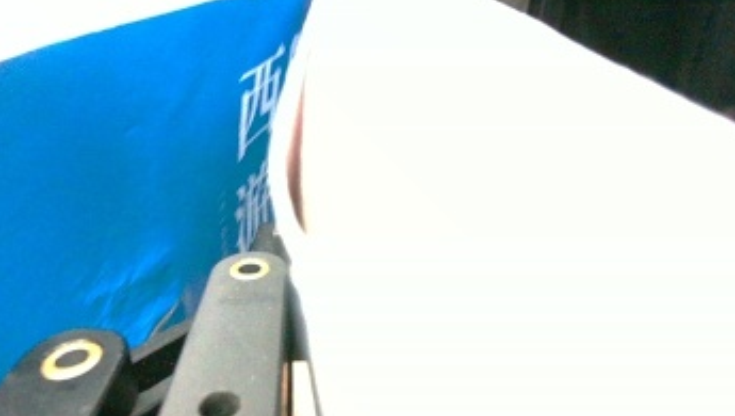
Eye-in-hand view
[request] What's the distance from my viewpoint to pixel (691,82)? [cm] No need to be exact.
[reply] I'd say 108 centimetres.
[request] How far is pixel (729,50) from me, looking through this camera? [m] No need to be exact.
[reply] 1.00 metres, roughly.
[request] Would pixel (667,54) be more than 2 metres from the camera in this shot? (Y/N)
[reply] N
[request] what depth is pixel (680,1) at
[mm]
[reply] Roughly 1056 millimetres.
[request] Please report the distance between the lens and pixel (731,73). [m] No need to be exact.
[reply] The depth is 1.01 metres.
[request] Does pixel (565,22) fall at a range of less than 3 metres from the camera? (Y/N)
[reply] Y
